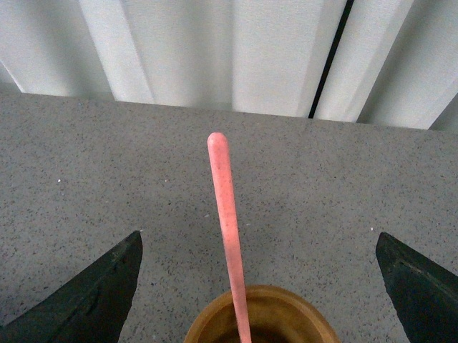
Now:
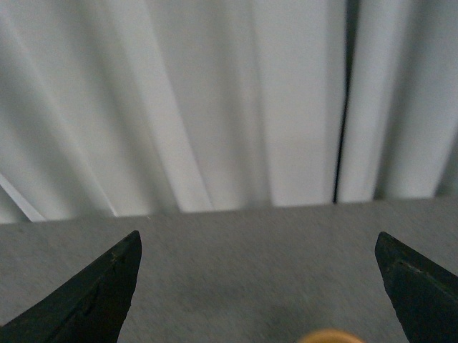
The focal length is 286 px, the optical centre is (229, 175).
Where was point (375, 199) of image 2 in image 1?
[360, 120]
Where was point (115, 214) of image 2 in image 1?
[20, 89]
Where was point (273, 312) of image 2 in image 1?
[202, 238]
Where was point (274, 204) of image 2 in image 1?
[234, 108]
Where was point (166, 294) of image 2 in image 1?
[67, 198]
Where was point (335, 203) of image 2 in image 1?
[311, 118]
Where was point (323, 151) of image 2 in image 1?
[312, 34]
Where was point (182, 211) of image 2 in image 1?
[112, 98]
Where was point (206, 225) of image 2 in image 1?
[141, 120]
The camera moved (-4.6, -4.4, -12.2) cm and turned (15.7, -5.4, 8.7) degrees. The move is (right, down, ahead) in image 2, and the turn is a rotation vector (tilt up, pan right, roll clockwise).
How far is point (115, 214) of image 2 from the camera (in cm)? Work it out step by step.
Match in image 1: (20, 89)
Lens distortion: small
Corrected for the turn = (20, 89) rotated by (-15.7, 5.4, -8.7) degrees = (60, 200)
Shift in x = 60 - 115 = -55 px
Pixels from centre = 60 - 229 = -169 px
Depth = (focal length * move right - pixels from centre * move ahead) / shift = (286 * (-4.6) - (-169) * (-12.2)) / (-55) = (-1315.6 - 2061.8) / (-55) = -3377.4 / (-55) = 61.4 cm
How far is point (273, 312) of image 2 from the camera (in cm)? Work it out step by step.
Match in image 1: (202, 238)
Lens distortion: small
Corrected for the turn = (202, 238) rotated by (-15.7, 5.4, -8.7) degrees = (245, 329)
Shift in x = 245 - 273 = -28 px
Pixels from centre = 245 - 229 = 16 px
Depth = (focal length * move right - pixels from centre * move ahead) / shift = (286 * (-4.6) - 16 * (-12.2)) / (-28) = (-1315.6 - (-195.2)) / (-28) = -1120.4 / (-28) = 40.0 cm
